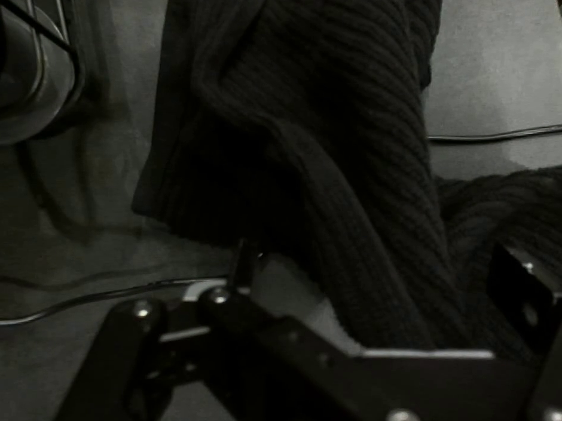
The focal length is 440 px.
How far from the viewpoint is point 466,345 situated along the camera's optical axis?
12.5 centimetres

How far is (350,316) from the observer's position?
13.1 cm

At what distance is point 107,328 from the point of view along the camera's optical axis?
10.2cm

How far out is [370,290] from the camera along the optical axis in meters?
0.13

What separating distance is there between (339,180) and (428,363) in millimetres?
68

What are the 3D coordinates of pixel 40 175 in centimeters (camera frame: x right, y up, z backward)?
(-16.5, 2.4, -30.8)

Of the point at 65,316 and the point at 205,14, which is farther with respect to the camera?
the point at 65,316

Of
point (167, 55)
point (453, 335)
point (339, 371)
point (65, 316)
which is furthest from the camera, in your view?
point (65, 316)

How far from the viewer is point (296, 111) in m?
0.20

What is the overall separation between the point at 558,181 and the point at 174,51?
0.750ft

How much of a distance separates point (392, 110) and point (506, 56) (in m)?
0.16

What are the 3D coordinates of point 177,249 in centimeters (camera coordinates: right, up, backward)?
(-6.8, -2.6, -29.4)

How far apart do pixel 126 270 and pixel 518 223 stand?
0.24m

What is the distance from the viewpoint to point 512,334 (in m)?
0.19

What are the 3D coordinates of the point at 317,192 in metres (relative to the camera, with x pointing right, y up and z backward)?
(0.012, 0.006, -0.144)

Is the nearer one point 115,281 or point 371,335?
point 371,335

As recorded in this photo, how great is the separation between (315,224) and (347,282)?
2.2cm

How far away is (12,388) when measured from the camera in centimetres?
31.3

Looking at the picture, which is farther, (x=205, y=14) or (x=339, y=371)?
(x=205, y=14)

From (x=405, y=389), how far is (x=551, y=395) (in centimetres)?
2.4

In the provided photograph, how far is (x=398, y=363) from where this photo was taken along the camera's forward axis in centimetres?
9.2

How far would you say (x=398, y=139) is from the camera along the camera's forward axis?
0.14m

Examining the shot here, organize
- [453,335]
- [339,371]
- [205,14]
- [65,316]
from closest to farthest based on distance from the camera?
[339,371]
[453,335]
[205,14]
[65,316]
